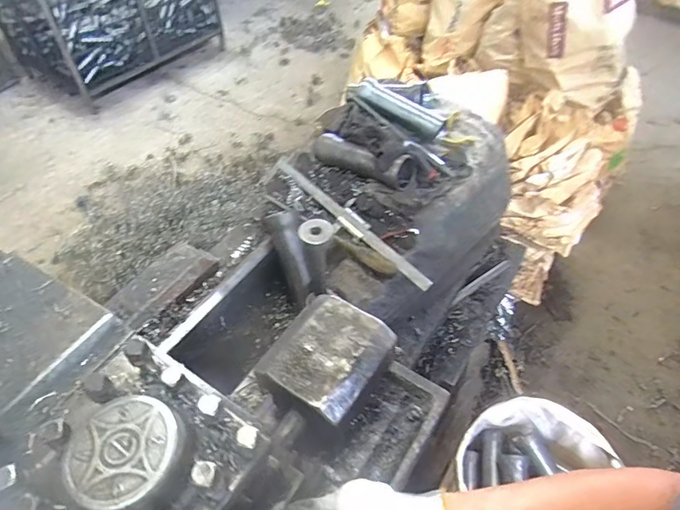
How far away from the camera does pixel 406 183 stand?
30.00 inches

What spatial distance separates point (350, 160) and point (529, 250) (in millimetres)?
742

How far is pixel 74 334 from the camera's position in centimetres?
58.2

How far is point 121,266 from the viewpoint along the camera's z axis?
1698 mm

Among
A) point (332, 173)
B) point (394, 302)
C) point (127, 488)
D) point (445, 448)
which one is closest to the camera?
point (127, 488)

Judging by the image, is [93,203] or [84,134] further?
[84,134]

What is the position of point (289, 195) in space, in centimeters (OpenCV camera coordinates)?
(-9.1, -10.8, 81.3)

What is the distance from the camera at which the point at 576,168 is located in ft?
4.33

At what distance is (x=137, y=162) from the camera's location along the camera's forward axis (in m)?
2.20

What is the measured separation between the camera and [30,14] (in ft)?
7.25

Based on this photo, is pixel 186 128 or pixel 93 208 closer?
pixel 93 208

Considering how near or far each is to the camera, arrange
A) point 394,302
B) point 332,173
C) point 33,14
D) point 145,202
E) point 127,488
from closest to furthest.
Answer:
point 127,488
point 394,302
point 332,173
point 145,202
point 33,14

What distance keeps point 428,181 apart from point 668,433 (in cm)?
126.7

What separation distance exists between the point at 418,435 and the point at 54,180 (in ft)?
7.27

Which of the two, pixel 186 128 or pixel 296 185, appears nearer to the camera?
pixel 296 185

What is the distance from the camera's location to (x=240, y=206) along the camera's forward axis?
1686 millimetres

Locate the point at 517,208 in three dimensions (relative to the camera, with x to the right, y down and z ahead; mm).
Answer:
(498, -130, 1260)

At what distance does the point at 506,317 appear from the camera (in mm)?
1378

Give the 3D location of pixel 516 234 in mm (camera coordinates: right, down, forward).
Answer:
(508, -58, 1291)

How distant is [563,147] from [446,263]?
0.73 meters

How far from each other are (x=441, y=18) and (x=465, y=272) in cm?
147.0

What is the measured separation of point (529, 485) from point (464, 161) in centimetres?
61.7

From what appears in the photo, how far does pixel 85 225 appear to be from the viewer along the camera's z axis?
1.91m
